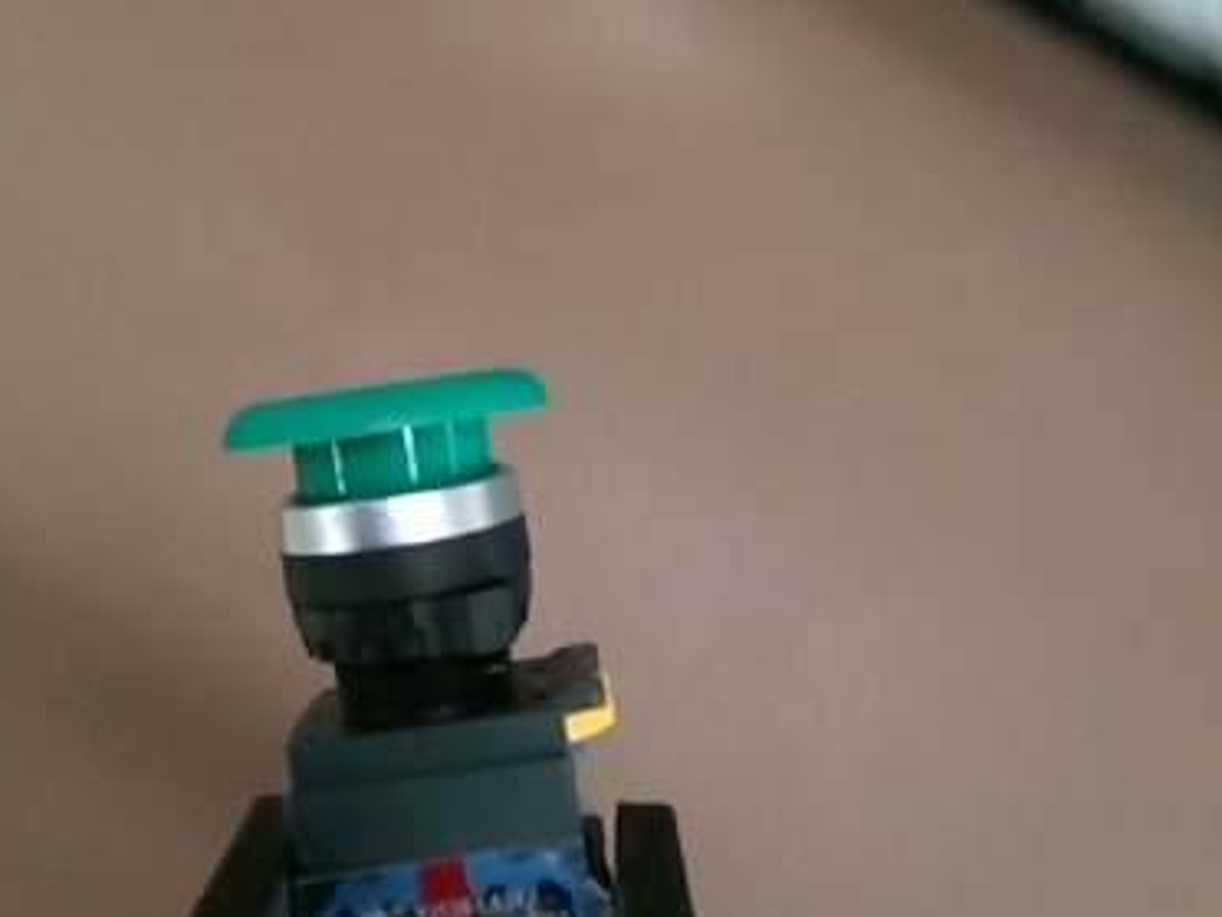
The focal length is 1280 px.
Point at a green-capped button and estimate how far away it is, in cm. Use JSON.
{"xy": [372, 442], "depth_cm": 14.5}
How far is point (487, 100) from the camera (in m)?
0.47
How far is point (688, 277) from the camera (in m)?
0.46
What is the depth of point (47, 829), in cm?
42.5
